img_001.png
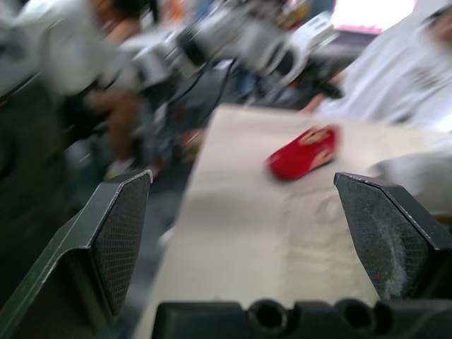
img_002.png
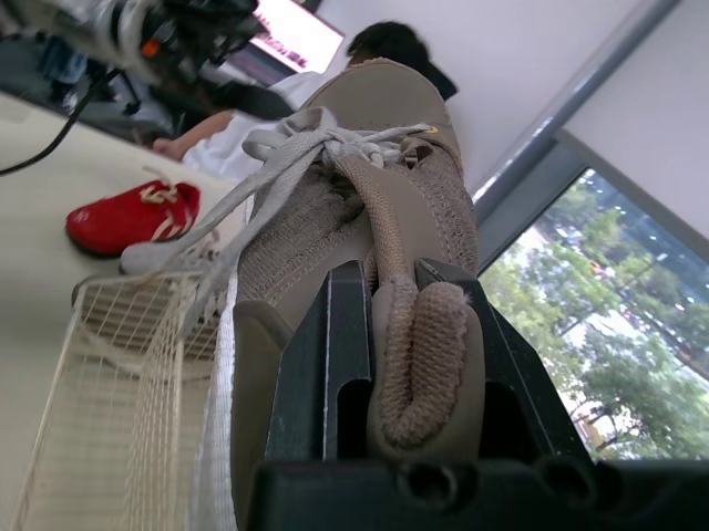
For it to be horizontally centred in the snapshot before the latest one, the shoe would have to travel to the left.
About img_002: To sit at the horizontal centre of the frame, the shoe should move right.
